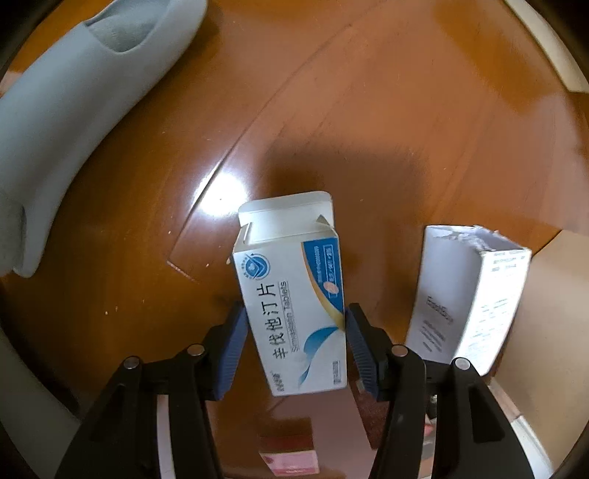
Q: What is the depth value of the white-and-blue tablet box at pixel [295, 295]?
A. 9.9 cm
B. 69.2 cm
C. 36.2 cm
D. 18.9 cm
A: A
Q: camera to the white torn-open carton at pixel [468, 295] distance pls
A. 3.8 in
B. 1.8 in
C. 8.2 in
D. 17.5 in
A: A
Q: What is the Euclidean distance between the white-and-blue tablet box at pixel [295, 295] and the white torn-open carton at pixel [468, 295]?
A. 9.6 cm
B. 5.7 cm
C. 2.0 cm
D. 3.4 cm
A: A
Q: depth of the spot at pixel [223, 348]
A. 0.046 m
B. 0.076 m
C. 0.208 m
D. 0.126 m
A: B
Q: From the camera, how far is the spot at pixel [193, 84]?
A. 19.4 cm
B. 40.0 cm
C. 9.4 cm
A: C
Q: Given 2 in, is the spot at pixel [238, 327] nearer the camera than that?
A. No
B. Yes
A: A
